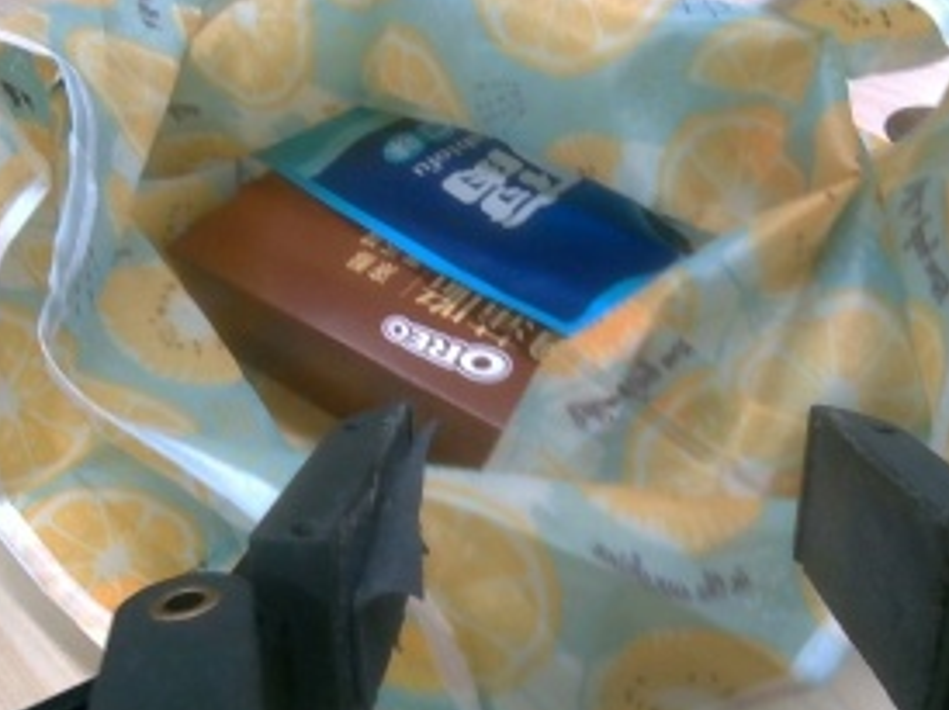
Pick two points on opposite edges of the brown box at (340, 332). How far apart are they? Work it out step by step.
True span ≈ 5.4 cm
Edges: (305, 394), (388, 250)
Span in pixels = √((388 - 305)² + (394 - 250)²) = 166 px
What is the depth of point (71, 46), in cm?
18.7
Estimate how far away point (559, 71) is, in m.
0.202
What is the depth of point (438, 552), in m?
0.138
